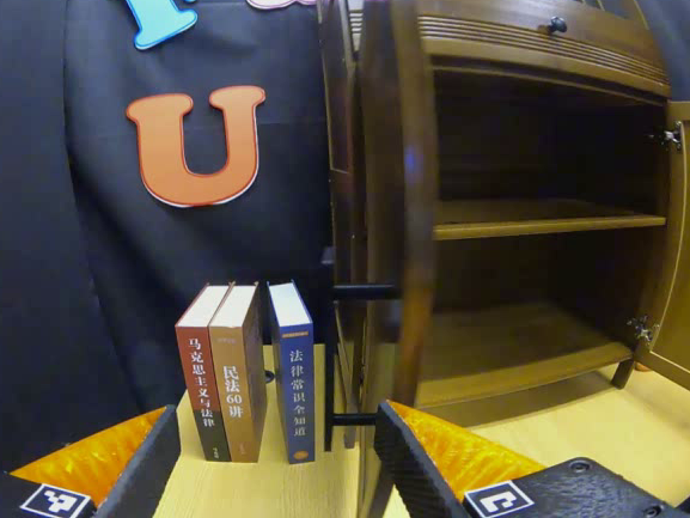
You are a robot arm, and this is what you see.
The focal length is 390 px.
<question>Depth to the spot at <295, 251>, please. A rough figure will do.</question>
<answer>around 85 cm</answer>
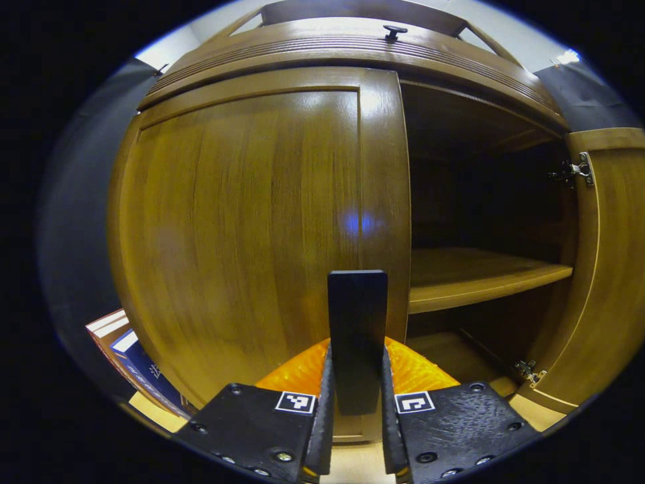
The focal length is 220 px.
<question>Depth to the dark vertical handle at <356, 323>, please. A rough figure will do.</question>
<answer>around 10 cm</answer>
